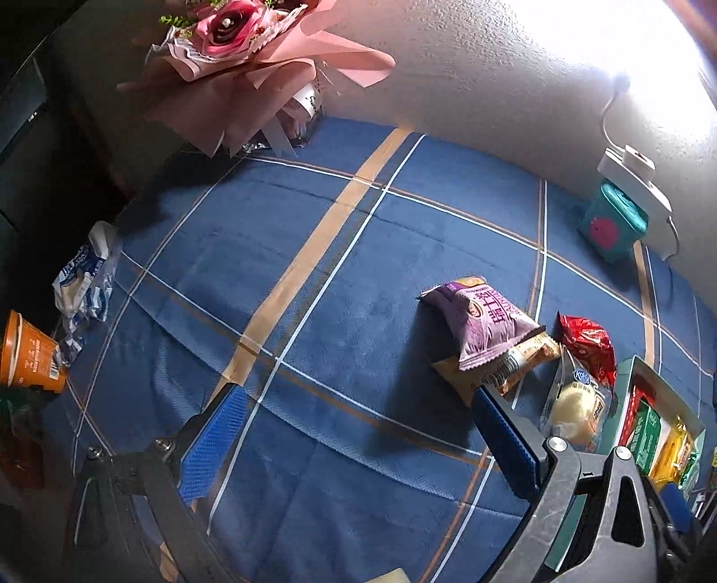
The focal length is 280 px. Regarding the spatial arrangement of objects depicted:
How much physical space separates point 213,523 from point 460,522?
214mm

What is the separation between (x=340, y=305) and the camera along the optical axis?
0.813 ft

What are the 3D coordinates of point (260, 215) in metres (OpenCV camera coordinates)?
(-0.115, -0.110, 0.301)

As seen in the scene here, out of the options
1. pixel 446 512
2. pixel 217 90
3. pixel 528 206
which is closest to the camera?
pixel 446 512

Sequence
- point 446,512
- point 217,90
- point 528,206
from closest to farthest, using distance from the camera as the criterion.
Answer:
point 446,512 → point 217,90 → point 528,206

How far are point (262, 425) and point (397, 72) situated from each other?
46.0 centimetres

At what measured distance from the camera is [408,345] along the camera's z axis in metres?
0.229

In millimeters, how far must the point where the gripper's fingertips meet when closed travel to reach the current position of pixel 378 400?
92

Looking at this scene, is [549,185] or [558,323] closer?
[558,323]

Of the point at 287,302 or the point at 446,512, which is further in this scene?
the point at 287,302

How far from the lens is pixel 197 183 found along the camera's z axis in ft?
1.127

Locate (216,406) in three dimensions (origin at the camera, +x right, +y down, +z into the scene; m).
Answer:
(-0.052, 0.036, 0.087)

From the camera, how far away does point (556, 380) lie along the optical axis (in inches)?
7.13

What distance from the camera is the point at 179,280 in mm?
270

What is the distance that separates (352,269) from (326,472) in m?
0.183

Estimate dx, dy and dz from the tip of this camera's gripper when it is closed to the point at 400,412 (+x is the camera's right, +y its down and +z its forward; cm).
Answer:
(3.5, 4.9, 7.6)

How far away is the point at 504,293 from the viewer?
243 mm

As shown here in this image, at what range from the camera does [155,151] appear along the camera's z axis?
373mm

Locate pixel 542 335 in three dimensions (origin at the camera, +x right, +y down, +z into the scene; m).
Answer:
(0.153, 0.023, 0.189)

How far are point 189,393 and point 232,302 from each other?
3.93 inches

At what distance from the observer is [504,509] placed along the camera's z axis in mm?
163

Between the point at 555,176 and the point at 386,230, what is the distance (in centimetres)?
29.7

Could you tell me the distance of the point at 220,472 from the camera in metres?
0.187

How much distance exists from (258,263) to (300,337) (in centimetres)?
9.5

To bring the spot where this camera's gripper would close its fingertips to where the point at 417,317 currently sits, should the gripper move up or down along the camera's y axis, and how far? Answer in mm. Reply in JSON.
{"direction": "up", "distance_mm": 26}

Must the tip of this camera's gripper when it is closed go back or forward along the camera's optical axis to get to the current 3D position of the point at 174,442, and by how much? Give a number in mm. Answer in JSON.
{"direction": "back", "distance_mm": 66}

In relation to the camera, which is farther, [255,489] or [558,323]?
[558,323]
